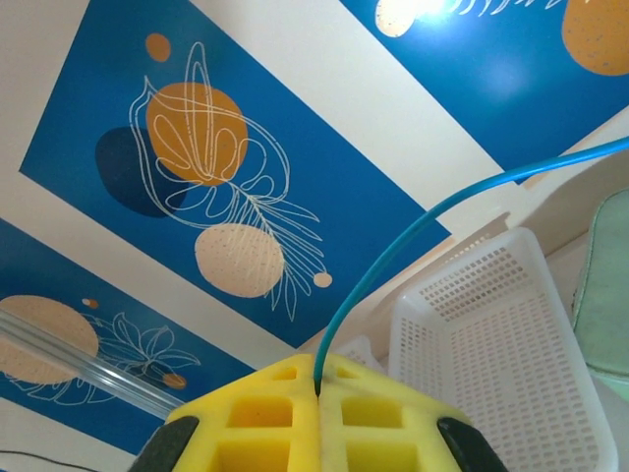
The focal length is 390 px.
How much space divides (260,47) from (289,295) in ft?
1.443

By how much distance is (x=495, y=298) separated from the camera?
630mm

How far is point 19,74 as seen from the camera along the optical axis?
55.7 centimetres

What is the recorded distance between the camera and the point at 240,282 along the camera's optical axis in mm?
744

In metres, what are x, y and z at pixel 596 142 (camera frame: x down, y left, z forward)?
(-0.131, -0.397, 0.535)

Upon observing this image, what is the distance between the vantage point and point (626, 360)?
0.365 metres

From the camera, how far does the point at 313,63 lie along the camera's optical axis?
51.3cm

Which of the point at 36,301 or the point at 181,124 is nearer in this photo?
the point at 181,124

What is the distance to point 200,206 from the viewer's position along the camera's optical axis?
0.657 m

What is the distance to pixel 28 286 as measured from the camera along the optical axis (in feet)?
2.636

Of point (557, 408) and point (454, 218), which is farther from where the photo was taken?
point (454, 218)

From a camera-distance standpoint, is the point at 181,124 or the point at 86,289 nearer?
the point at 181,124

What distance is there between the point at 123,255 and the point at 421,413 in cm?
76.7

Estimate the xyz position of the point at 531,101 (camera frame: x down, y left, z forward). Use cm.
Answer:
(-18.0, -29.4, 51.4)

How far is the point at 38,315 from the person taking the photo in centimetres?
85.3

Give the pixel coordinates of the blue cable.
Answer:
[413,228]

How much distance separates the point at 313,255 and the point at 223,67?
336mm

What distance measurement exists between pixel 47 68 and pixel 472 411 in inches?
30.94
